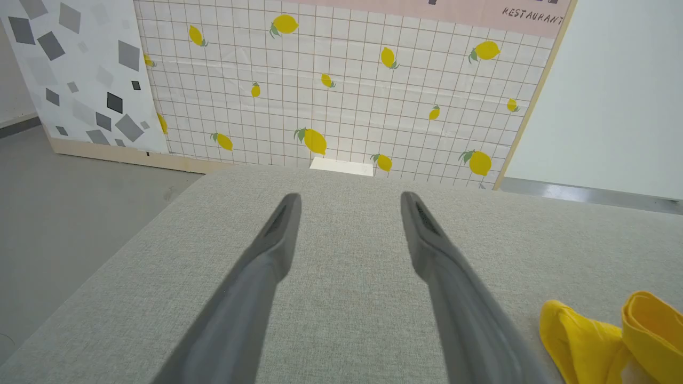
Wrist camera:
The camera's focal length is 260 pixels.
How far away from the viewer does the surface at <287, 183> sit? About 39.8 centimeters from the camera.
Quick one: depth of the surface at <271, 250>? About 8.0 centimeters from the camera.
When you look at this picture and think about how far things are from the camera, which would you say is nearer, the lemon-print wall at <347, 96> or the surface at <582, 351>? Closer: the surface at <582, 351>
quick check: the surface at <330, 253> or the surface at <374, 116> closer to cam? The surface at <330, 253> is the nearer one.
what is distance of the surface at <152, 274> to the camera The depth is 24.3 centimeters.
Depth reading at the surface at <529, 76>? Depth: 77.2 centimeters.
